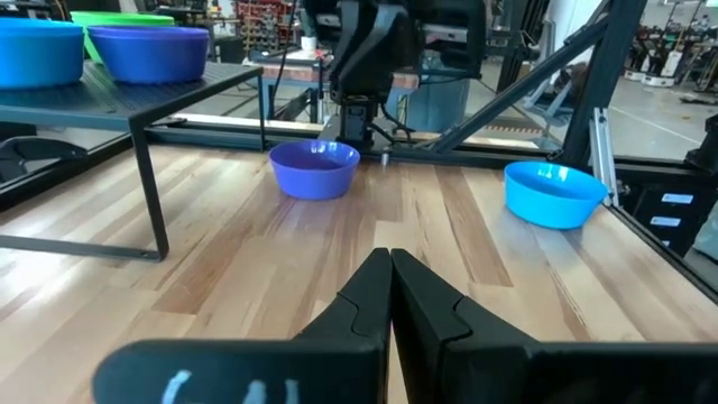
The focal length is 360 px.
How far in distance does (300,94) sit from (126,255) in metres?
2.08

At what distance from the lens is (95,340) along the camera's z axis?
25.6 cm

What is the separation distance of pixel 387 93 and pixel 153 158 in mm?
377

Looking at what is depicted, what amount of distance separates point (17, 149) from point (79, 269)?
0.27 meters

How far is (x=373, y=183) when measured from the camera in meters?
0.52

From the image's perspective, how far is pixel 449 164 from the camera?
60.3cm

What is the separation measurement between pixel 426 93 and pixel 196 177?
1362mm

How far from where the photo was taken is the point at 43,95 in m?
0.32

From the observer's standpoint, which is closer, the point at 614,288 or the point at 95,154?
the point at 614,288

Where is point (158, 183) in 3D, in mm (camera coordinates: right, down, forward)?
(-271, -29, 483)

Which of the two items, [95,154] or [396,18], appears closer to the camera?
[396,18]

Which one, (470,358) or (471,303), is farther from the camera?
(471,303)

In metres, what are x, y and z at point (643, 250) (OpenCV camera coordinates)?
(0.314, 0.051, 0.401)

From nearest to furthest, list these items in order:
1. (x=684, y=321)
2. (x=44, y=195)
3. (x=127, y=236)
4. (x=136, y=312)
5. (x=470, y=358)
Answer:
(x=470, y=358) → (x=136, y=312) → (x=684, y=321) → (x=127, y=236) → (x=44, y=195)

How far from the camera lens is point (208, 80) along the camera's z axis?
0.42 m

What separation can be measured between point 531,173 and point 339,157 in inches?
10.56

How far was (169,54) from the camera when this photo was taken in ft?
1.25

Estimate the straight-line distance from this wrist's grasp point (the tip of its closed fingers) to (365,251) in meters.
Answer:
0.27

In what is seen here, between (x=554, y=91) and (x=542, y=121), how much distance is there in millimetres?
557

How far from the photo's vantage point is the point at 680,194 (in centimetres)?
57.4

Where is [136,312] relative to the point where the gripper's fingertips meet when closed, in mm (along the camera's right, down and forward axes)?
(-186, 65, 172)

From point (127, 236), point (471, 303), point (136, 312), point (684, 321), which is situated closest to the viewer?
point (471, 303)

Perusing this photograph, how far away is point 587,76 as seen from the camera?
53.4cm

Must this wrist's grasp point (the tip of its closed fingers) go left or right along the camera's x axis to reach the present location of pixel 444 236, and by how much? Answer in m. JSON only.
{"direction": "right", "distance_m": 0.083}

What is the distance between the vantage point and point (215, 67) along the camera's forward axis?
490mm

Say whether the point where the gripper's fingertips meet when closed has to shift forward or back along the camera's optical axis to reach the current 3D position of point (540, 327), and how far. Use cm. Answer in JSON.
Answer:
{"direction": "forward", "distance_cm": 18.3}

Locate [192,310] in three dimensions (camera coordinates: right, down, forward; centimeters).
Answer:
(-13.5, 8.3, 28.7)
